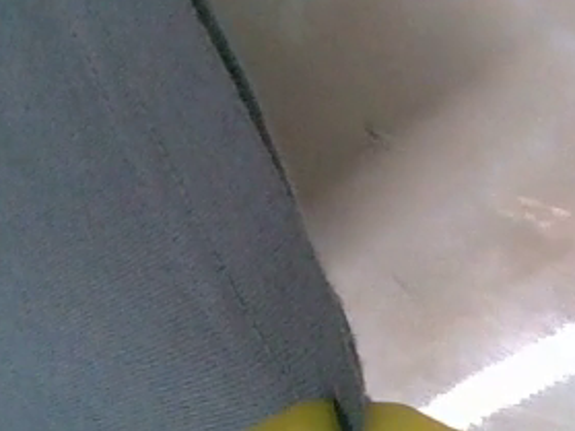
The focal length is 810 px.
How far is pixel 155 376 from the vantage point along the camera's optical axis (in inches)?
6.73

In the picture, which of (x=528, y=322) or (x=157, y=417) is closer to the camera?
(x=528, y=322)

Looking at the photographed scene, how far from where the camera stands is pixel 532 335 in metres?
0.142

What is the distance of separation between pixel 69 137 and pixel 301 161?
0.147 ft

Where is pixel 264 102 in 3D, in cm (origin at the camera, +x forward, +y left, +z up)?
(14.2, 0.4, 2.0)

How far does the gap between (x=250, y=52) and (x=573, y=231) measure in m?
0.063

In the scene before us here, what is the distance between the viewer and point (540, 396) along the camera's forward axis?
0.146 metres

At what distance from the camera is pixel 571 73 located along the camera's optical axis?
0.405 feet

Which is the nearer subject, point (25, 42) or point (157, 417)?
point (25, 42)

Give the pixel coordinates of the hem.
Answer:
(215, 52)

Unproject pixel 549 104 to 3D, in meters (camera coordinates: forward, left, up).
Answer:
(0.126, -0.042, 0.018)

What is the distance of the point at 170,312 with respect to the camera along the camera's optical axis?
0.164 meters

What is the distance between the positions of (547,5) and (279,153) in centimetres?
5.3

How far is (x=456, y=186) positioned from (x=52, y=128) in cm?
7.6

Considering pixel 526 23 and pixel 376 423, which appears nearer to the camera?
pixel 376 423

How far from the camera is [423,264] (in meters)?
0.144

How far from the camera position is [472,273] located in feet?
0.465

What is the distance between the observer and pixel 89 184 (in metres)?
0.157
